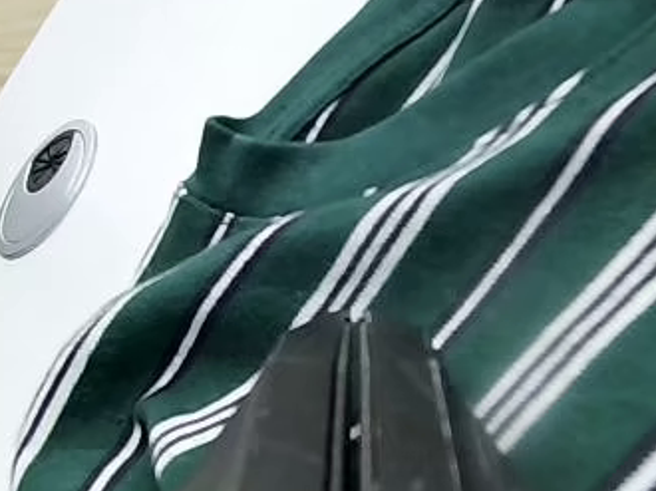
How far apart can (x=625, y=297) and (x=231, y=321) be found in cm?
6.6

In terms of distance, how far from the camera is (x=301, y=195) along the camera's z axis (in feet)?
0.414

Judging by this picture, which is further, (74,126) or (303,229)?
(74,126)

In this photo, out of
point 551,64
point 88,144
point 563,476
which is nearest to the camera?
point 563,476

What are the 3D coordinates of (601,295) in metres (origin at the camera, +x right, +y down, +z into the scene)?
(0.034, 0.006, 0.074)

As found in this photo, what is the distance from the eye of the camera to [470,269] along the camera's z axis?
8.7 centimetres

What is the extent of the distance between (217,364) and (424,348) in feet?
0.157

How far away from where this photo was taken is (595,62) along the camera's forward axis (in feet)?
0.304

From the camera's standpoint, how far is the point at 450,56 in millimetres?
130

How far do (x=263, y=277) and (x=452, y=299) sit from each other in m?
0.037

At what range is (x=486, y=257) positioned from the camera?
0.280 feet

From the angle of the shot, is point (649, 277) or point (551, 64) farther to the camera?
point (551, 64)

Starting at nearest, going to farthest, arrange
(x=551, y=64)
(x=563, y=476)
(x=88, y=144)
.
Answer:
(x=563, y=476)
(x=551, y=64)
(x=88, y=144)

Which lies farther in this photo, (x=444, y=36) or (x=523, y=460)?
(x=444, y=36)

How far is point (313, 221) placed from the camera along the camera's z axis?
11.1 centimetres

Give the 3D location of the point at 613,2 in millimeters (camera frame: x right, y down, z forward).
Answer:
(45, -38, 95)

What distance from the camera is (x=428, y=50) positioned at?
0.134m

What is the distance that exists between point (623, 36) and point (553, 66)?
0.011 metres

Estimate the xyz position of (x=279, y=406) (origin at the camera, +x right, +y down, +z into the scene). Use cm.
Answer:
(-0.5, 1.8, 6.5)

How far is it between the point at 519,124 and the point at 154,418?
8.2 centimetres

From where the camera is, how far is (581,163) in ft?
0.261

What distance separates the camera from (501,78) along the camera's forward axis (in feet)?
0.351
